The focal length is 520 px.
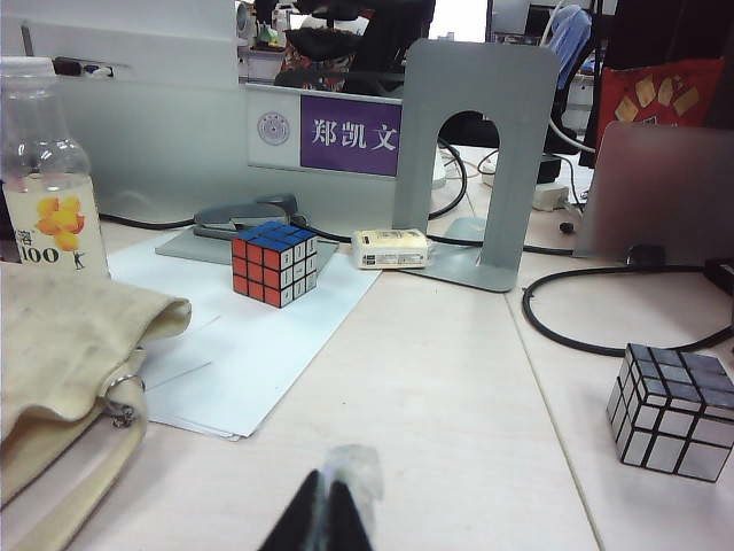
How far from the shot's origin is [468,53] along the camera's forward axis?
0.519 metres

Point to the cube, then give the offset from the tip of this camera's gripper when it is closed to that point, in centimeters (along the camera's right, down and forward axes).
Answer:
(272,261), offset (-8.1, -4.9, 36.9)

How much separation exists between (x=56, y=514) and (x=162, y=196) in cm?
44.2

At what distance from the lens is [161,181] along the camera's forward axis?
635 millimetres

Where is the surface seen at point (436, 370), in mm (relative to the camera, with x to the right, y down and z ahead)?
(49, 76, 411)

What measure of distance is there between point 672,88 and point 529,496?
19.15 inches

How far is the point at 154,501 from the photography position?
28.6 cm

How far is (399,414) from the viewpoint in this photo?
1.183ft

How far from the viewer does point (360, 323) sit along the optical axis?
46.7cm

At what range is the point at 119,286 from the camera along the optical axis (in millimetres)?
381

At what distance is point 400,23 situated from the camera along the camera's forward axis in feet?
4.525

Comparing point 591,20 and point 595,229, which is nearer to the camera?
point 595,229

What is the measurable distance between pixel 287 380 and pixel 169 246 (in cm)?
27.9

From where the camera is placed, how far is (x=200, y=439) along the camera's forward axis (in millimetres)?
328

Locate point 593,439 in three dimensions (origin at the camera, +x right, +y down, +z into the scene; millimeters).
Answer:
(149, 112, 355)

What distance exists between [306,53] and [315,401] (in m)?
2.679

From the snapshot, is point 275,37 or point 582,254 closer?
point 582,254

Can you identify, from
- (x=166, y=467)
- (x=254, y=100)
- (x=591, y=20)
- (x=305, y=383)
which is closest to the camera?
(x=166, y=467)
